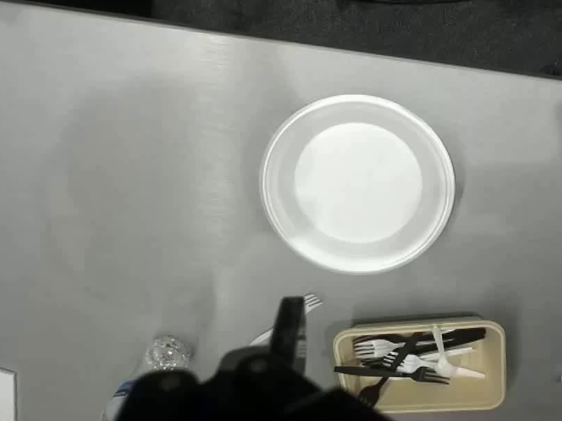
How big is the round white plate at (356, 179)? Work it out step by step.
Physical span ≈ 22.7 cm
Edge pixels: (260, 184), (454, 184)
Apparent span = 454 - 260 = 194 px
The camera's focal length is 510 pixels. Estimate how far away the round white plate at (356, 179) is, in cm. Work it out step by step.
Depth = focal length · physical span / apparent span = 510 · 22.7 / 194 = 59.7 cm
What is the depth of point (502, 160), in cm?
58.4
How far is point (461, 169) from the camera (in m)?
0.594
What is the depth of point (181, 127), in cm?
59.7
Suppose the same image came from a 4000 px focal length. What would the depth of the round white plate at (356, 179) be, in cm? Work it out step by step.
Depth = focal length · physical span / apparent span = 4000 · 22.7 / 194 = 468.0 cm
